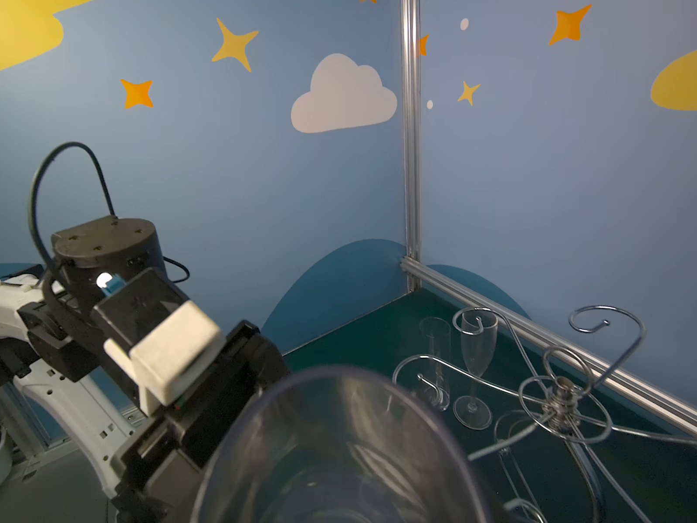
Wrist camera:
<question>Which of these two is further from the camera: point column 515, row 86, point column 656, row 90?</question>
<answer>Point column 515, row 86 is deeper.</answer>
<question>Which of these two is further from the camera: point column 389, row 100, point column 136, row 97?</question>
<answer>Point column 389, row 100 is deeper.</answer>
<question>Which of these two is further from the camera: point column 615, row 250, point column 500, row 143?</question>
<answer>Point column 500, row 143 is deeper.</answer>
<question>what is distance of point column 658, row 119 to the camera
Report lengths in cm.</question>
<answer>Depth: 43.9cm.</answer>
